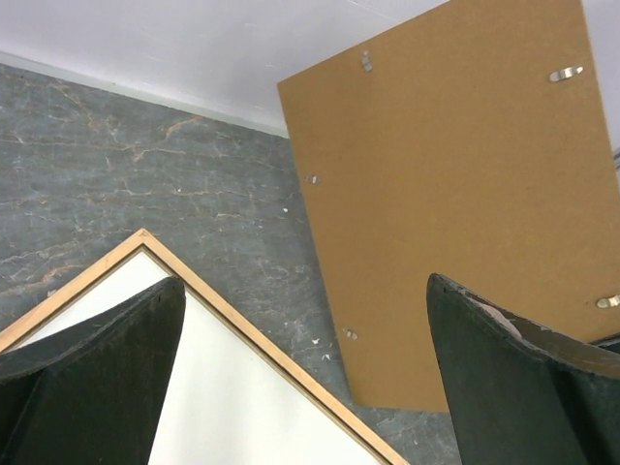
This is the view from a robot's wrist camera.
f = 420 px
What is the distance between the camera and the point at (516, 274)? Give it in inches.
15.0 inches
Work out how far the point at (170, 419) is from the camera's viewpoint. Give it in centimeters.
43.0 centimeters
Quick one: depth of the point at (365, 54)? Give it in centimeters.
41.9 centimeters
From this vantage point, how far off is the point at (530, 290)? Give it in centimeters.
37.6 centimeters
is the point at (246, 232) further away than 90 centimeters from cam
no
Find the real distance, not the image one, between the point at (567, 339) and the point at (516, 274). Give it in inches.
12.5 inches
